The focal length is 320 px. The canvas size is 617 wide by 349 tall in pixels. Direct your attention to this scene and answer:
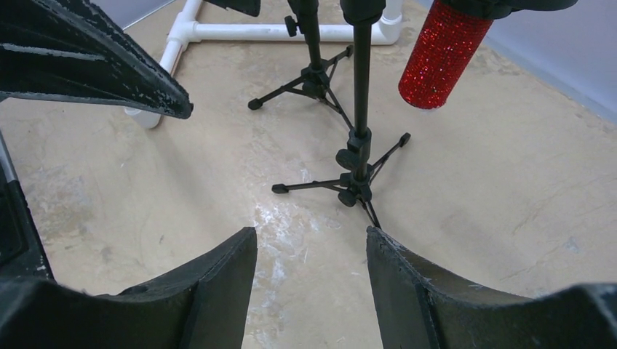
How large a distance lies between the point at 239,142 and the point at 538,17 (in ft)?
1.536

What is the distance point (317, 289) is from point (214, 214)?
170 mm

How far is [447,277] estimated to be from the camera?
8.5 centimetres

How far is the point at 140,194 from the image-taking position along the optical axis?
1.488 ft

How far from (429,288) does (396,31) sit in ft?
1.627

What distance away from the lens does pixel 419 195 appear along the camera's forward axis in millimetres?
405

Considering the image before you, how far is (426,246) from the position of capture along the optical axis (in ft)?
1.239

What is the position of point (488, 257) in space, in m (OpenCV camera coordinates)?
(0.202, 0.092, 0.364)

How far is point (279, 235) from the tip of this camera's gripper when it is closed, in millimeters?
263

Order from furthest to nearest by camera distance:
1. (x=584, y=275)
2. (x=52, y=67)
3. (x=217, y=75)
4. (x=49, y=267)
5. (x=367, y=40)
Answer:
(x=217, y=75)
(x=49, y=267)
(x=584, y=275)
(x=367, y=40)
(x=52, y=67)

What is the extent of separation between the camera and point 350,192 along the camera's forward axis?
35.3cm

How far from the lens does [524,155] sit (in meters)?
0.412

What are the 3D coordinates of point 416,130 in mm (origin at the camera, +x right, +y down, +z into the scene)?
(144, -68, 446)

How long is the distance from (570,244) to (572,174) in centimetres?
9.3

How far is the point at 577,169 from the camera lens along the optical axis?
1.300 feet

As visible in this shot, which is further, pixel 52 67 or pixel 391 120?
pixel 391 120

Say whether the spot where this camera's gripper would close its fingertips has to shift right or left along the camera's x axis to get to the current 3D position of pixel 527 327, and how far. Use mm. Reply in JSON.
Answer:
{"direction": "right", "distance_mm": 31}

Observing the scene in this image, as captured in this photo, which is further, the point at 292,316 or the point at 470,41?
the point at 292,316

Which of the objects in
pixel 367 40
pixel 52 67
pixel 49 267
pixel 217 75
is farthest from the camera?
pixel 217 75

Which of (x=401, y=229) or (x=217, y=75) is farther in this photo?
(x=217, y=75)

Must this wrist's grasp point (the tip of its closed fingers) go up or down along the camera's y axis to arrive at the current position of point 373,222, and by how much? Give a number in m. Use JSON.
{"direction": "down", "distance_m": 0.027}

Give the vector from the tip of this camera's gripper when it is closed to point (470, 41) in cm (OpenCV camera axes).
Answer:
(10.0, -11.3, 4.8)

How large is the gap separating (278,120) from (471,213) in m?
0.296

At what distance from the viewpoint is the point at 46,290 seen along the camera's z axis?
0.118ft

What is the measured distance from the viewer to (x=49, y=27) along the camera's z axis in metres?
0.112

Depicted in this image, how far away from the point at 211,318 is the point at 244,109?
44.6 cm

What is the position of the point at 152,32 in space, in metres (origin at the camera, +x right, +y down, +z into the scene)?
(-0.314, -0.284, 0.605)
